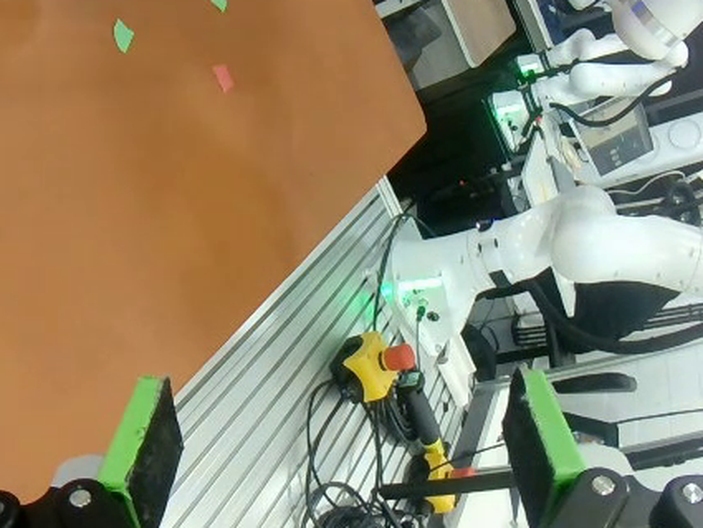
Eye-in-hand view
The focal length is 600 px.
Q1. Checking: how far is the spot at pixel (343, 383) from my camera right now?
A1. 84.5 cm.

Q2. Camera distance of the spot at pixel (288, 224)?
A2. 68.0 cm.

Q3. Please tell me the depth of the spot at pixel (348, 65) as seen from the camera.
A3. 90.9 cm.

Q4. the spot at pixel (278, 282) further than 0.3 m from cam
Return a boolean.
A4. True

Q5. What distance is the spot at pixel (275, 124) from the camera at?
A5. 70.3 cm.

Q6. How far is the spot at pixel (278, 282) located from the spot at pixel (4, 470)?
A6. 35.8 cm.

